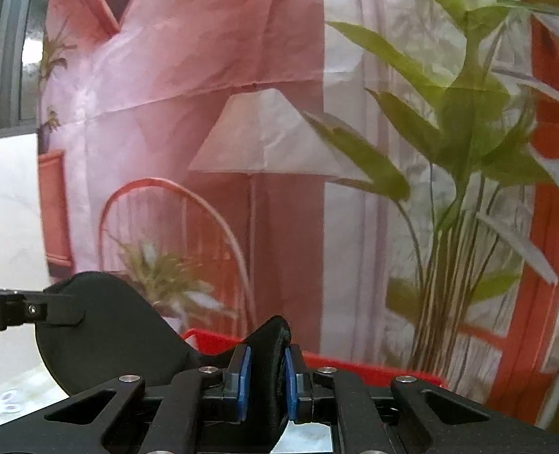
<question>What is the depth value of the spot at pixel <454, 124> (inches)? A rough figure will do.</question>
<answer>16 inches</answer>
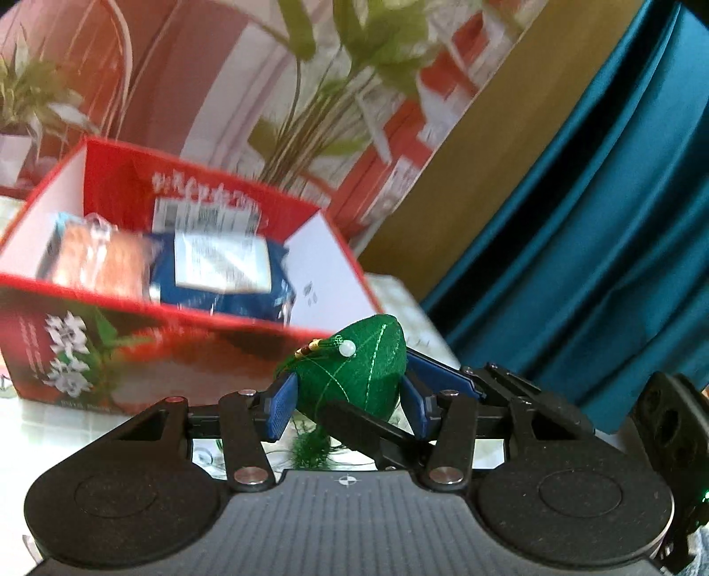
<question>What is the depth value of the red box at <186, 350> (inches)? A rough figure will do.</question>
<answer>7 inches</answer>
